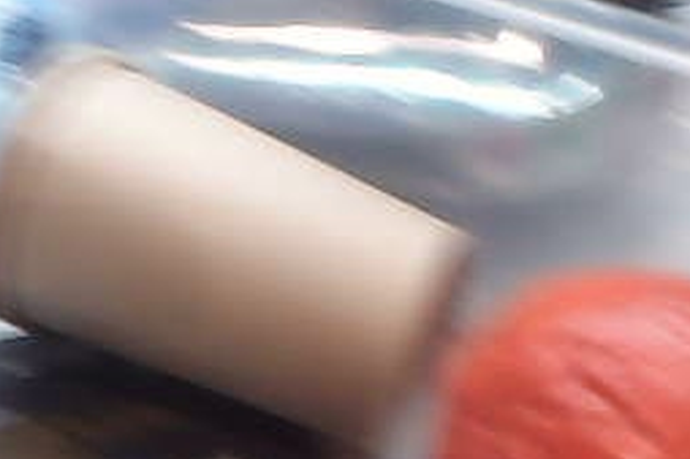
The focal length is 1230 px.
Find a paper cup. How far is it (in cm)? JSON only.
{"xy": [210, 251], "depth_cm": 26.1}
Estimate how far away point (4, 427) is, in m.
0.280
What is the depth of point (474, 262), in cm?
30.0
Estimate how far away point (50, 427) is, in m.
0.281
